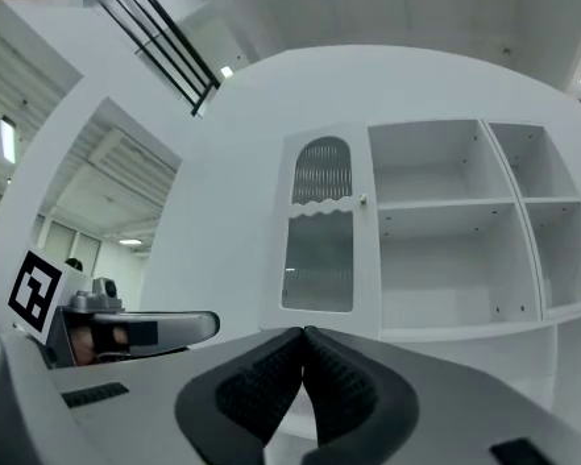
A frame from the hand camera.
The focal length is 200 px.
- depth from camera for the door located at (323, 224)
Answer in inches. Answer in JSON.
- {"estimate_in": 20.9}
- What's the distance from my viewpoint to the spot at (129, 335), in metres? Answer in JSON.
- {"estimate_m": 0.122}
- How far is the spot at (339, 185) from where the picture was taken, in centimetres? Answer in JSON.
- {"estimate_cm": 55.1}
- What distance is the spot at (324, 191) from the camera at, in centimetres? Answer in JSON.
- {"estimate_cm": 56.3}
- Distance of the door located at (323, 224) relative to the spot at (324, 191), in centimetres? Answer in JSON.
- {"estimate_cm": 10.3}
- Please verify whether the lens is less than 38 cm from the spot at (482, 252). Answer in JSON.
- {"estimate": false}
